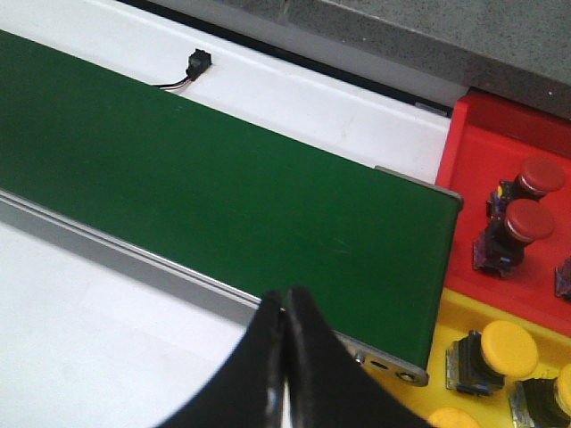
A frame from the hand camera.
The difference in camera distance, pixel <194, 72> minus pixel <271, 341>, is 16.7 inches.
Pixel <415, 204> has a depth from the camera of 14.3 inches.
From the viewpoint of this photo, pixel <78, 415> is 12.6 inches away.
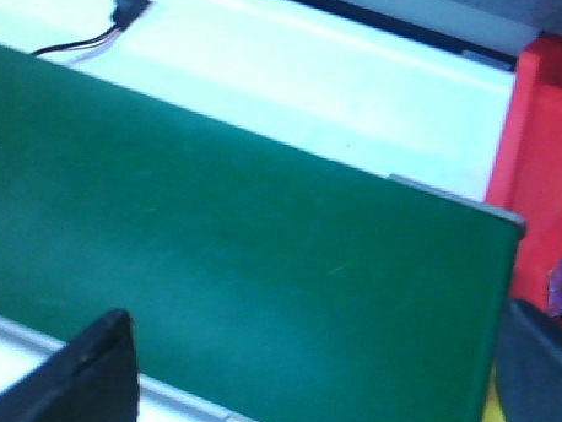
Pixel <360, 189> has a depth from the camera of 13.1 inches.
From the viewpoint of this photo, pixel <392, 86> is 17.7 inches away.
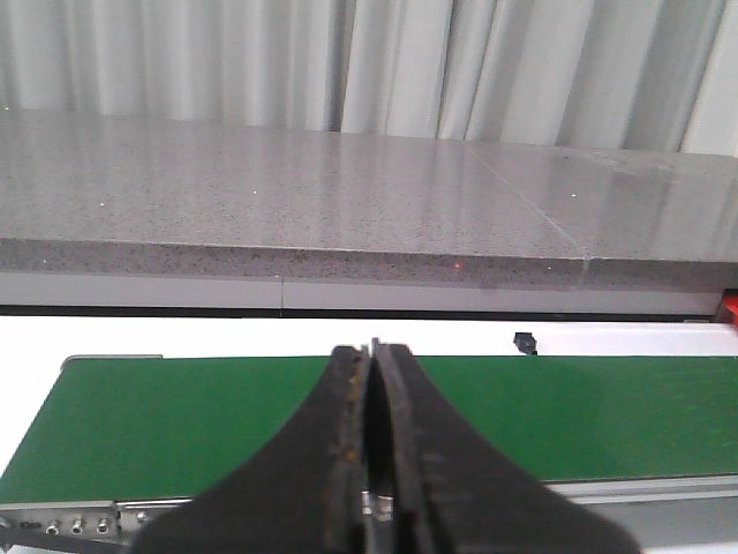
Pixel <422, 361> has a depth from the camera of 20.3 inches.
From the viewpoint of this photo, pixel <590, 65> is 49.6 inches away.
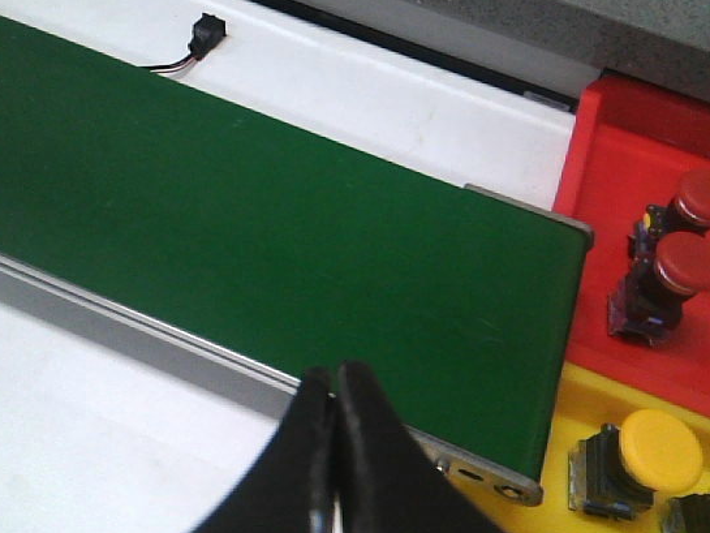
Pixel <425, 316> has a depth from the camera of 13.2 inches.
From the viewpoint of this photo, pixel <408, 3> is 19.3 inches away.
